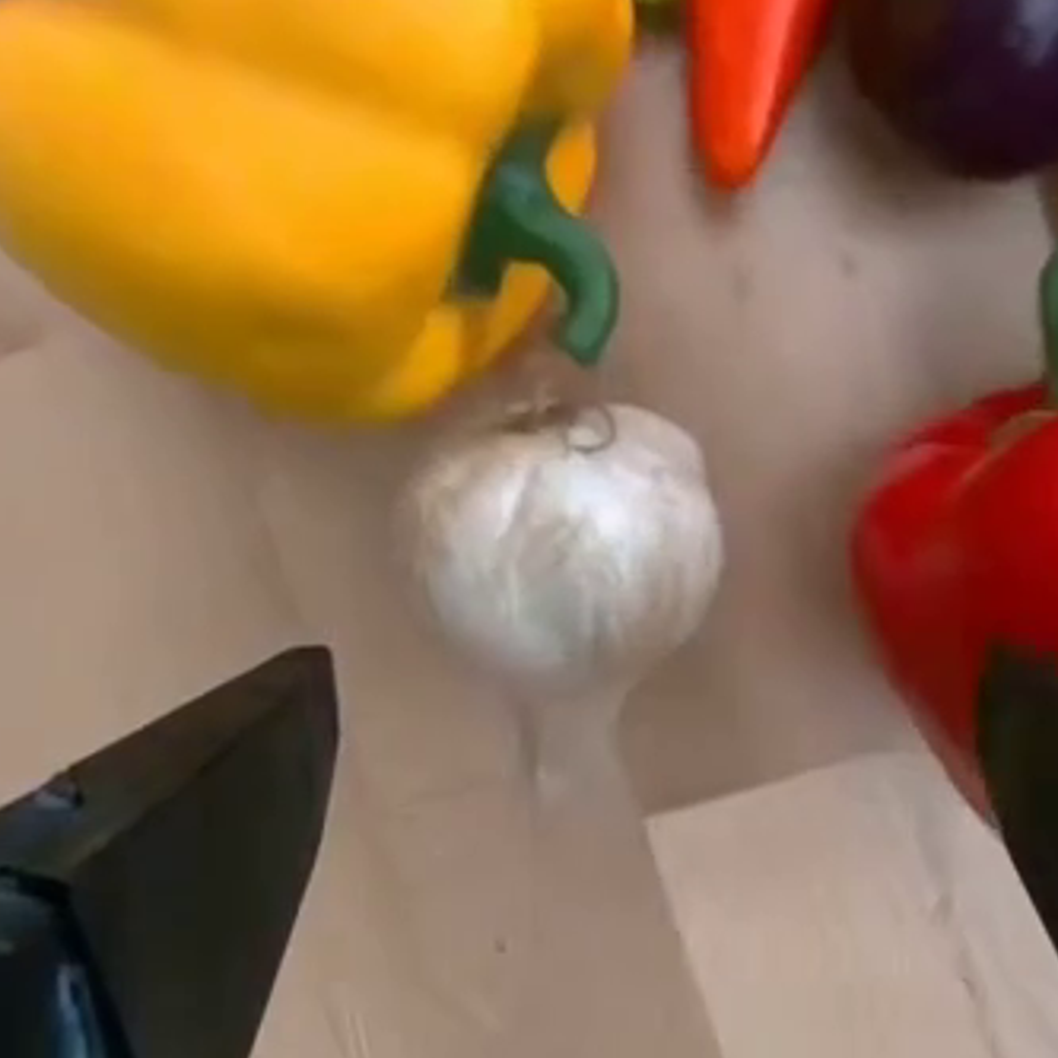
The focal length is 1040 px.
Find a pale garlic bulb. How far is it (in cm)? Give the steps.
Pixel: (557, 509)
Opposite edges: (411, 565), (720, 528)
Apparent size = √((720 - 411)² + (565 - 528)²) = 311 px
Actual size ≈ 4.5 cm
Distance from the camera = focal length × actual size / apparent size = 1040 × 4.5 / 311 = 15.0 cm
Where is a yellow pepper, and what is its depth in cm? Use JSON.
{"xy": [268, 150], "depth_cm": 11.7}
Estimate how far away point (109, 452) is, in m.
0.187
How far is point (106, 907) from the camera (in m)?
0.064
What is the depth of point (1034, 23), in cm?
13.2
